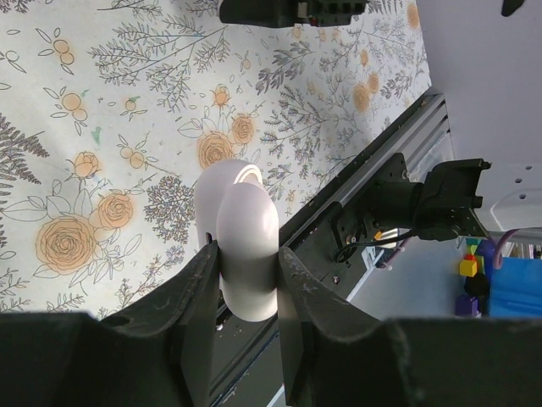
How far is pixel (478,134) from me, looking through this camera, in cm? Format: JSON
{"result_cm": 70.5}
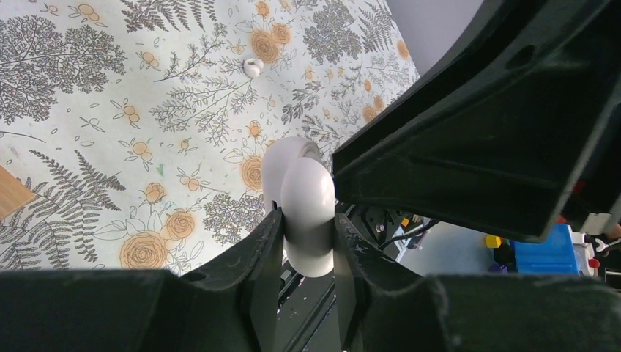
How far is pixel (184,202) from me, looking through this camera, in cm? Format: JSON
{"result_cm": 31.6}
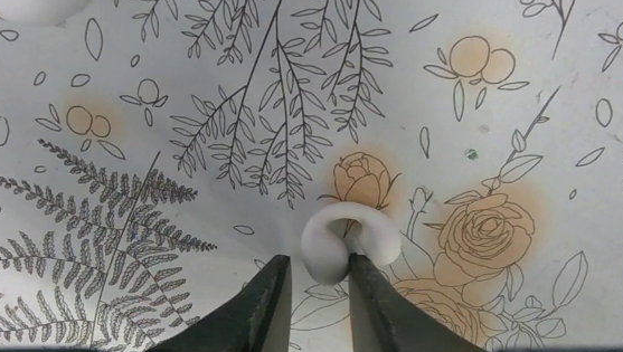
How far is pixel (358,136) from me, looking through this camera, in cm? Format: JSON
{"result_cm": 13.3}
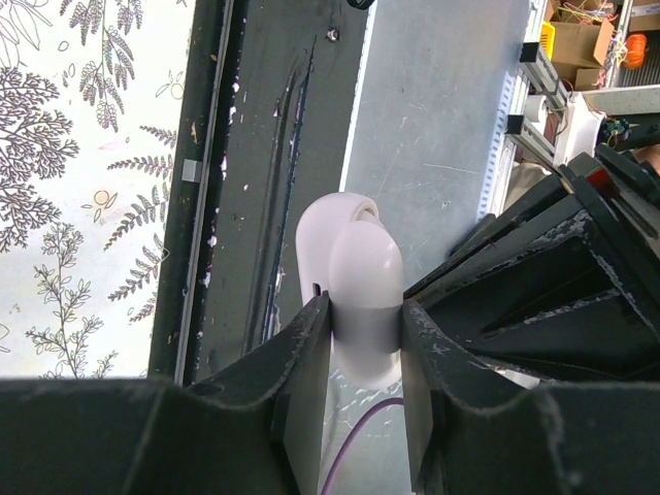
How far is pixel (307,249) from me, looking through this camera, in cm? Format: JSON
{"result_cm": 14.7}
